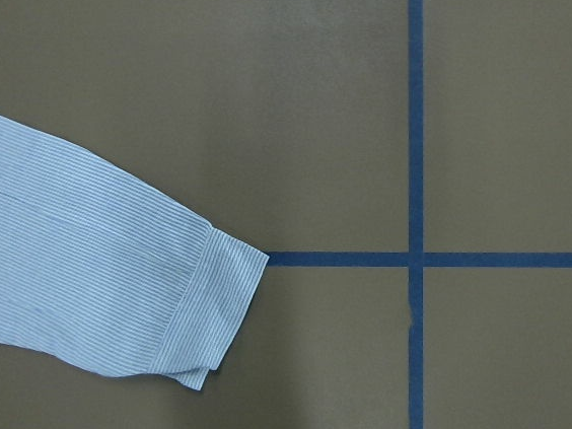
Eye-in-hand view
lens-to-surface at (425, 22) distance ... 12.5 in
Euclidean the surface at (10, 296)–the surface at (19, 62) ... 6.5 in
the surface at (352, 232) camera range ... 12.5 in
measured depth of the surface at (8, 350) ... 13.2 in
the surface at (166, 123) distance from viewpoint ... 13.0 in
